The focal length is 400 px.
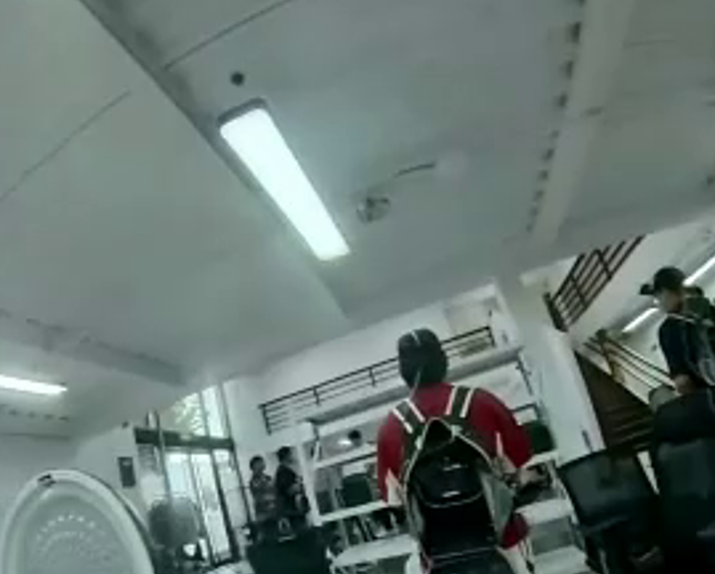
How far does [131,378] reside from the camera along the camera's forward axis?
3.352 meters

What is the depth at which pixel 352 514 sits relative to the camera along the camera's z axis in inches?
101.94

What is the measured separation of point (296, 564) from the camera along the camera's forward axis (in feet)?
6.358

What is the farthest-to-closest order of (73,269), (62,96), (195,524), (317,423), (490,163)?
(195,524), (317,423), (490,163), (73,269), (62,96)

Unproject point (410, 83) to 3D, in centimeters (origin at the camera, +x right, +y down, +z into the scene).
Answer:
(26.1, -100.4, 199.5)

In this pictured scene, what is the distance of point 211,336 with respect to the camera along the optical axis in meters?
3.492

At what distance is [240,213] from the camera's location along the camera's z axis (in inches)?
93.53

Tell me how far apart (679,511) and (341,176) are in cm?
235.3

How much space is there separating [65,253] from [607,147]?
11.712 ft

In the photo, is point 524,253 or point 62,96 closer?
point 62,96

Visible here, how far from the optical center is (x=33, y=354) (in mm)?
2476

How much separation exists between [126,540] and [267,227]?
237.6 cm

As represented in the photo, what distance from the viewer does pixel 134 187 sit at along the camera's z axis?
192.5 centimetres

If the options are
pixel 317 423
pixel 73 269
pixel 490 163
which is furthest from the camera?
pixel 317 423

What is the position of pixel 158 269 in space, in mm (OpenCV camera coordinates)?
(-1294, -165, 2510)

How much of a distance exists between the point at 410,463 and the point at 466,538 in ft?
0.988

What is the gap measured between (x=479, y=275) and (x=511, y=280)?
285 mm

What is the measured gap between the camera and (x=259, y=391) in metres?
4.312

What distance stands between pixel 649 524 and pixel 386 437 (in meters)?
1.400

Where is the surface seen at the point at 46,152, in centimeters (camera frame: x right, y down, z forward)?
(-133.4, -68.6, 154.5)

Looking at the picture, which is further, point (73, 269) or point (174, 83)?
point (73, 269)

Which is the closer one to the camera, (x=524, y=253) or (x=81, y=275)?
(x=81, y=275)

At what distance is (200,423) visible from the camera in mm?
4330
